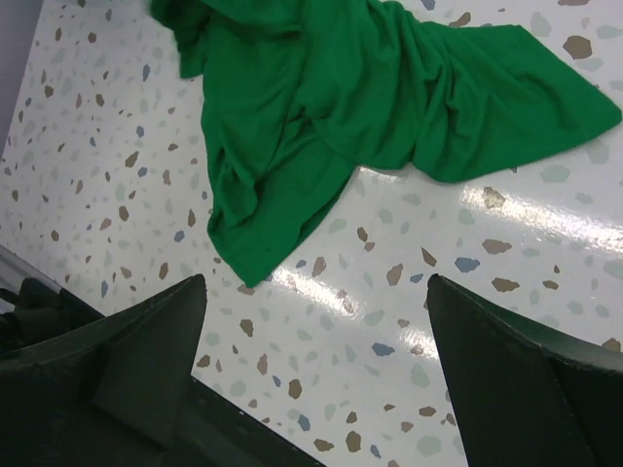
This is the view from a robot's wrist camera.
Compared to the point at <333, 441>, how much farther from the lens is the point at <92, 141>?
Answer:
15.2 cm
What's the distance from my viewpoint to the point at <547, 270>?
Answer:
28.6 cm
Could you estimate how far the point at <79, 252> is from the camera?
Answer:
50.0 cm
Depth comparison between the point at <332, 356> and the point at <441, 57>: which is farther?
Answer:
the point at <332, 356>
In this picture, how far from the camera is the point at <408, 201>?
Answer:
33.1 cm
